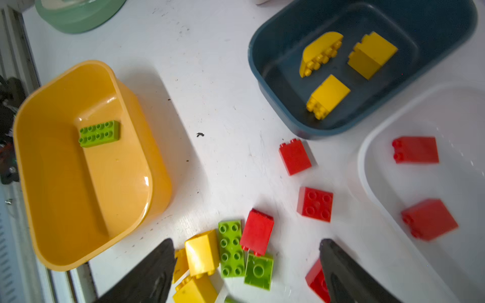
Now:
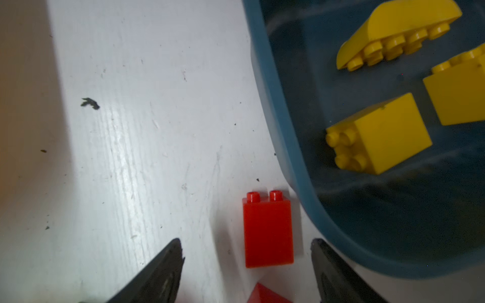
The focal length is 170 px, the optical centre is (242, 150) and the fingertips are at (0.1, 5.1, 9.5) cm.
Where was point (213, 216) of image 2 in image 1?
[267, 163]
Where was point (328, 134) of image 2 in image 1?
[307, 106]
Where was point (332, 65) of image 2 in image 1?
[299, 77]
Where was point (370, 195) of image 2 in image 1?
[340, 125]
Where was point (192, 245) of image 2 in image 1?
[262, 179]
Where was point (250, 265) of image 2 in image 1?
[291, 174]
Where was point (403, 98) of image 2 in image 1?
[329, 77]
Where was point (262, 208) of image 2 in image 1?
[288, 147]
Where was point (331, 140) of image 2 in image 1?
[309, 108]
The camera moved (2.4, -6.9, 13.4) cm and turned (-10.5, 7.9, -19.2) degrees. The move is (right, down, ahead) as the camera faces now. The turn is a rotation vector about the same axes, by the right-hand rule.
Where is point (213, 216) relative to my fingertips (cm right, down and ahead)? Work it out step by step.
Same point in image 1: (267, 163)
Lens distortion: small
With the camera's turn undone = (267, 163) rotated by (10.5, -7.9, 19.2) degrees = (243, 136)
Disparity in y = 136 - 216 = -80 px
Pixels from centre = 136 - 150 = -14 px
Depth = (focal length * move down - pixels from centre * move ahead) / disparity = (170 * (-6.9) - (-14) * 13.4) / (-80) = (-1173 - (-187.6)) / (-80) = -985.4 / (-80) = 12.3 cm
Right of the camera: about -2.1 cm
Down from the camera: about 4.4 cm
From the fingertips = (right, down, depth) - fingertips = (-2.1, 4.4, 12.3) - (0.1, 5.1, 9.5) = (-2.2, -0.7, 2.8) cm
Would the fingertips close on that exact spot? no
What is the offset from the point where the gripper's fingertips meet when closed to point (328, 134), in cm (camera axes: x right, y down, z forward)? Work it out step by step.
Same point in image 1: (307, 106)
Lens distortion: small, but non-square pixels can throw off triangulation
Depth: about 12.4 cm
Right of the camera = (x - centre x) * depth / focal length = (328 - 242) * 12.4 / 170 = 6.3 cm
Down from the camera = (y - centre y) * depth / focal length = (134 - 150) * 12.4 / 170 = -1.2 cm
From the fingertips = (right, down, depth) - fingertips = (6.3, -1.2, 12.4) - (0.1, 5.1, 9.5) = (6.2, -6.3, 2.9) cm
Would the fingertips close on that exact spot? no
